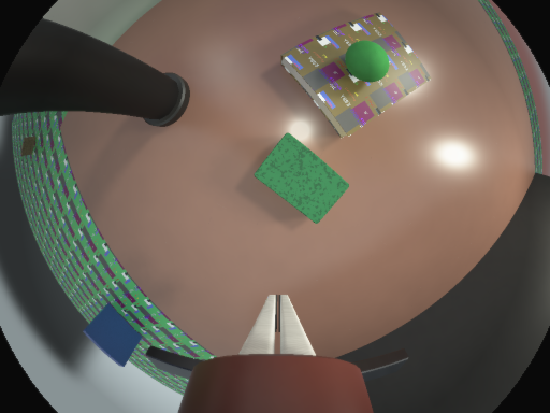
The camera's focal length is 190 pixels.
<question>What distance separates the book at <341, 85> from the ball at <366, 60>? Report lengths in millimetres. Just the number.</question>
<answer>56</answer>
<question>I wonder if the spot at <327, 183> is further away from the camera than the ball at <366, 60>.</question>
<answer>yes</answer>
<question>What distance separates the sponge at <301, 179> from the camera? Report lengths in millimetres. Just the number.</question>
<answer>232</answer>
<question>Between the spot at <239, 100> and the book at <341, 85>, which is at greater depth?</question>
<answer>spot at <239, 100></answer>
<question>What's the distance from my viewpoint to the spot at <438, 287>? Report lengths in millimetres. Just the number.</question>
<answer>331</answer>
